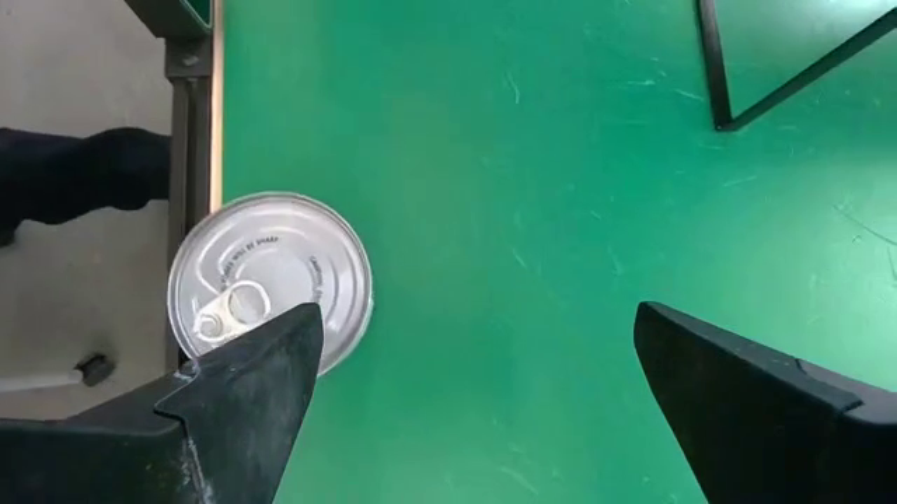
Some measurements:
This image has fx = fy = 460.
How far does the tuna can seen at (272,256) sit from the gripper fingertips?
13.3 centimeters
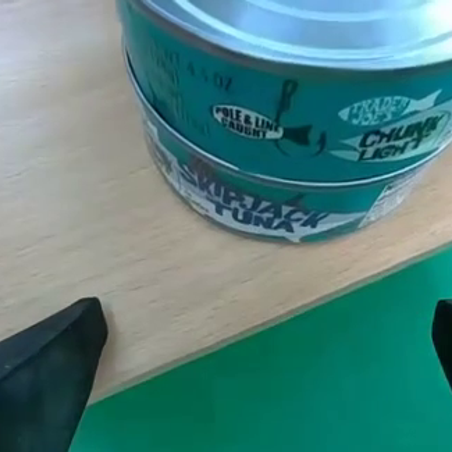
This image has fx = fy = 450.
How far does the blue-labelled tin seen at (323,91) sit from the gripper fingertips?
5.9 centimeters
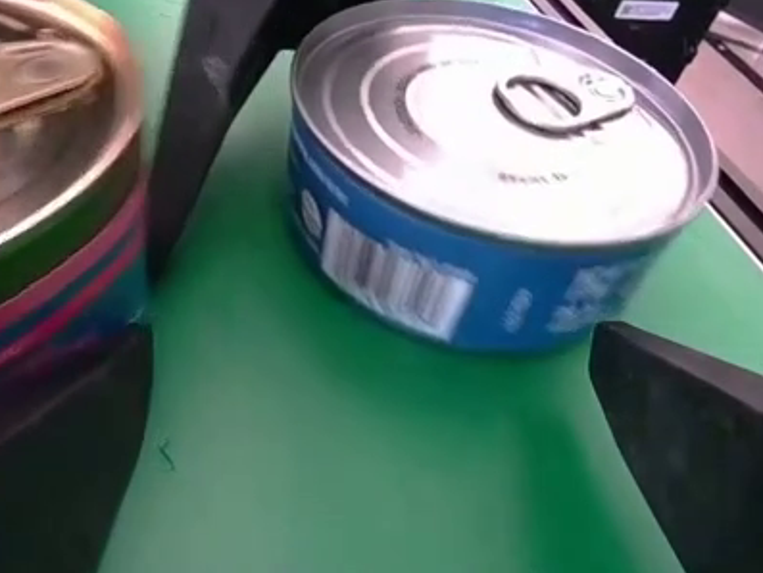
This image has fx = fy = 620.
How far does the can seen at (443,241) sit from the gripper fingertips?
2.4 centimeters
